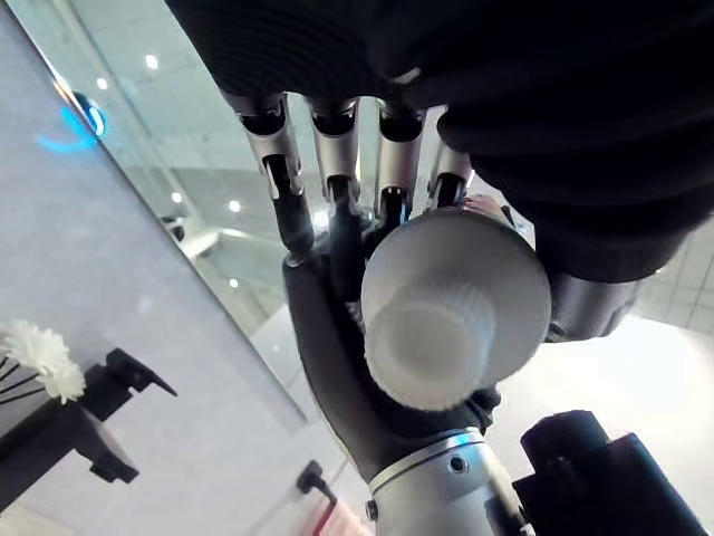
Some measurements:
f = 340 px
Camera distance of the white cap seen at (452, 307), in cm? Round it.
About 7 centimeters

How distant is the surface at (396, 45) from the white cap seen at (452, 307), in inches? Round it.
About 2 inches

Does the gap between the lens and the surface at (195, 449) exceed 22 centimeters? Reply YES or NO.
YES

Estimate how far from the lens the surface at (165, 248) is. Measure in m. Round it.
About 0.40 meters

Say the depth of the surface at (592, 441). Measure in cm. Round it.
About 9 centimeters

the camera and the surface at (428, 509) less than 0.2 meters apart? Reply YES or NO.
YES

